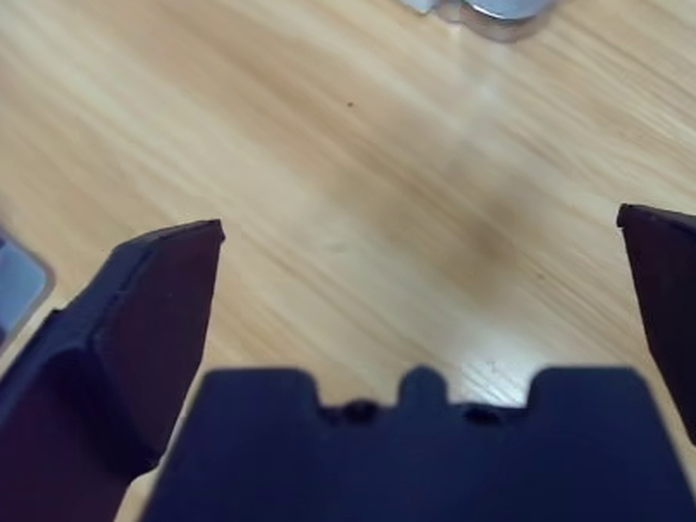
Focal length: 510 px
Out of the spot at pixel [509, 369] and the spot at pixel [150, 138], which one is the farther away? The spot at pixel [150, 138].
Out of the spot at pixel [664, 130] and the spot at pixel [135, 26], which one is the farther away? The spot at pixel [135, 26].
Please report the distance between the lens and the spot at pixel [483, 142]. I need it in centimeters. 31 centimeters.
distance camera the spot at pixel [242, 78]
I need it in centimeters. 34 centimeters.
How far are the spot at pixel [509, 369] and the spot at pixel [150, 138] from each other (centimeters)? 27 centimeters.
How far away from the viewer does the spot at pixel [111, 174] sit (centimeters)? 35 centimeters.
